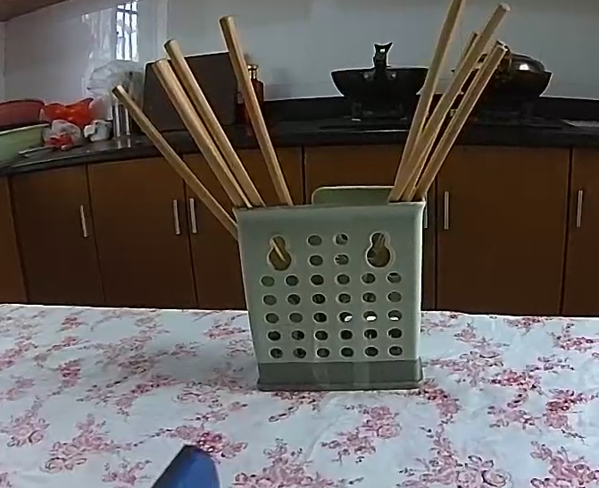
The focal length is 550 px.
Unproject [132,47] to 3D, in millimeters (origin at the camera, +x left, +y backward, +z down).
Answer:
(769, -2236, -849)

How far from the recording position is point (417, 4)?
75.33 inches

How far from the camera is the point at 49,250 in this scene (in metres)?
1.88

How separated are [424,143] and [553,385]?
21.4 centimetres

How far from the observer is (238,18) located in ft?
6.87

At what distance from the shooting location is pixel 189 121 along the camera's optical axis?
351mm

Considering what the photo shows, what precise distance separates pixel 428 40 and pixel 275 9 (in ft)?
2.03

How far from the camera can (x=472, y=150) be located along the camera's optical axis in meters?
1.45

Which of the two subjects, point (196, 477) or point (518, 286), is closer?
point (196, 477)

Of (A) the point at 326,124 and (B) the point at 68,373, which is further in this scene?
(A) the point at 326,124

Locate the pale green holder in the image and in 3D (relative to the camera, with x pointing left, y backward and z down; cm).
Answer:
(330, 289), at (-2.2, -39.0, 3.2)

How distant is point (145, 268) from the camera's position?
5.858 ft

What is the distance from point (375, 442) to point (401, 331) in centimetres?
9.2

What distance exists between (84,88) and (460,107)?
93.84 inches

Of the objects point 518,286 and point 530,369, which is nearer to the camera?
point 530,369

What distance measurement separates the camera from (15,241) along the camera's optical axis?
189.7cm

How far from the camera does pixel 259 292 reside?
40.0cm

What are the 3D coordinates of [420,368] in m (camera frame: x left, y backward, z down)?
(-0.092, -0.406, 0.096)
